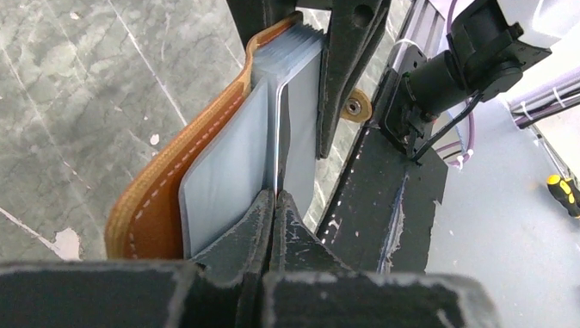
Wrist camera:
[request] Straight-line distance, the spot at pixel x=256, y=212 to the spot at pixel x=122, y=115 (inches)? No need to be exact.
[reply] 6 in
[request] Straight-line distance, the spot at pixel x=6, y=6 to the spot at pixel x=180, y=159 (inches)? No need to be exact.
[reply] 8 in
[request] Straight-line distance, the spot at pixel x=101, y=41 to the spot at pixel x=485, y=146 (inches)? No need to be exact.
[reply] 21 in
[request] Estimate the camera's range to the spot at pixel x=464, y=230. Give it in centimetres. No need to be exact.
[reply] 42 cm
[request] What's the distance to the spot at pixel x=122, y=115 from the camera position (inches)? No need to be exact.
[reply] 9 in
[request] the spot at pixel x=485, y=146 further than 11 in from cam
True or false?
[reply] True
